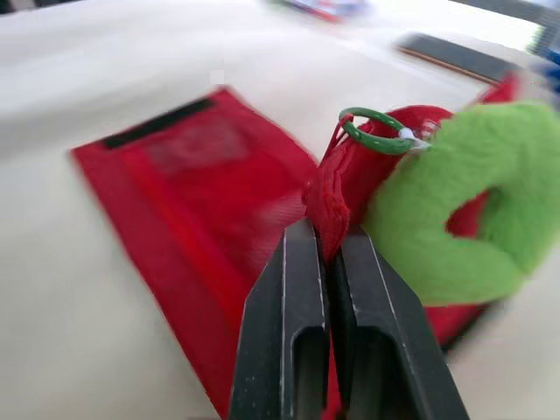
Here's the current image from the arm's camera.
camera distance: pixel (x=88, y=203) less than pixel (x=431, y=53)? Yes.
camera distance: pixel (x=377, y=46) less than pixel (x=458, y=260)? No.
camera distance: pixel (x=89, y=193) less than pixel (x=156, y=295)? No.
